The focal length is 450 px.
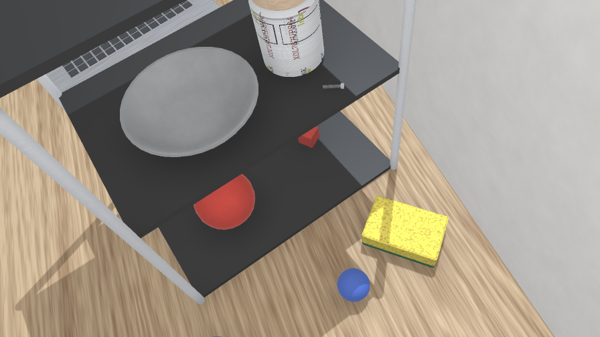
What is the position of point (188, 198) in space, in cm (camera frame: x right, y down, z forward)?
(-10.5, 2.9, 42.9)

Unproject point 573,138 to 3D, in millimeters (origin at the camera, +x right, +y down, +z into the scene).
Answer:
(467, -51, 776)

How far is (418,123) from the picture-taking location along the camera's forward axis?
1.40 meters

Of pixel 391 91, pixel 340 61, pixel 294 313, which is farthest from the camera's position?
pixel 391 91

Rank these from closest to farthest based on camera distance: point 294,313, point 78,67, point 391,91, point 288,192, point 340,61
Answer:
point 340,61, point 294,313, point 288,192, point 78,67, point 391,91

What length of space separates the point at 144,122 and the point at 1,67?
0.21 metres

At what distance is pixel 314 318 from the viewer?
558 millimetres

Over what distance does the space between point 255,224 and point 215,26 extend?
0.26m

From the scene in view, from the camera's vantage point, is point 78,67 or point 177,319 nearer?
point 177,319

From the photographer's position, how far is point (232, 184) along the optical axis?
57.9 cm

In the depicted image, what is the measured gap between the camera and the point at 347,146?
2.214 feet

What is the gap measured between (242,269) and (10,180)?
1.393ft

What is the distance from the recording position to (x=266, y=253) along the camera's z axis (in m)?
0.60

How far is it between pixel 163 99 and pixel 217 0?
1.591 feet

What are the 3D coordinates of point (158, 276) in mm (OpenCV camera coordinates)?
(-190, 145, 611)

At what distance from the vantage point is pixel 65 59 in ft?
0.86

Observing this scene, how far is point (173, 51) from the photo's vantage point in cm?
53.8

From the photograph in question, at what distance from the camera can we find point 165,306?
0.59m

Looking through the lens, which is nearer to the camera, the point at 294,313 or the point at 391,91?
the point at 294,313

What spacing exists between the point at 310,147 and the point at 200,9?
0.39 meters

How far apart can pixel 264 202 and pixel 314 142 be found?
0.12m

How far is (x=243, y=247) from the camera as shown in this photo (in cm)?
61.0
